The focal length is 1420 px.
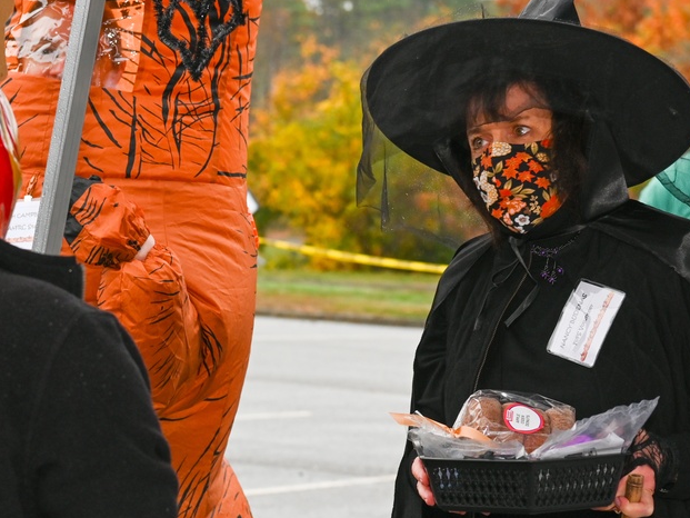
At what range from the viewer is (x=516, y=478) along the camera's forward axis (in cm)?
254

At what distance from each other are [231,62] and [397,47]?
0.38 metres

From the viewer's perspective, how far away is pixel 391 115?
10.6 ft

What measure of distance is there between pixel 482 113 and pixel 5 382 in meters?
1.56

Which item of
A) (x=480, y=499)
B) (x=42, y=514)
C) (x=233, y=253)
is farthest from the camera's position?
(x=233, y=253)

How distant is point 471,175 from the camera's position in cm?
320

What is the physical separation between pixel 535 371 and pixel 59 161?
1.06m

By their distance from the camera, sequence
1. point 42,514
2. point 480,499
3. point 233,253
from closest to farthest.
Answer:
point 42,514 < point 480,499 < point 233,253

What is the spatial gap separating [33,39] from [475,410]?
4.11 ft

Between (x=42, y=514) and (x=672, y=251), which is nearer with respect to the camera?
(x=42, y=514)

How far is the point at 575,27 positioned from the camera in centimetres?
282

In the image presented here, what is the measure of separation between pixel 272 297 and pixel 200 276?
58.0 feet

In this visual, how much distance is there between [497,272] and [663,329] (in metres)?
0.38

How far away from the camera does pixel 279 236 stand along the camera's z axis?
34882mm

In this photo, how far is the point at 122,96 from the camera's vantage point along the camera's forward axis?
3.06m

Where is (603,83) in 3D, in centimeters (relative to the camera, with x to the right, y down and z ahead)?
(52, -35, 292)

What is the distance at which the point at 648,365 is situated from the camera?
286 cm

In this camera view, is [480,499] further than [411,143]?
No

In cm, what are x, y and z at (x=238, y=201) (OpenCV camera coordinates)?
(-24, -13, 323)

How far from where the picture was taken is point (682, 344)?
2872mm

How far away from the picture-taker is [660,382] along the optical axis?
9.38ft

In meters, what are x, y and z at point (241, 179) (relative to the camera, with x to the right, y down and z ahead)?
(-0.24, -0.18, 3.25)
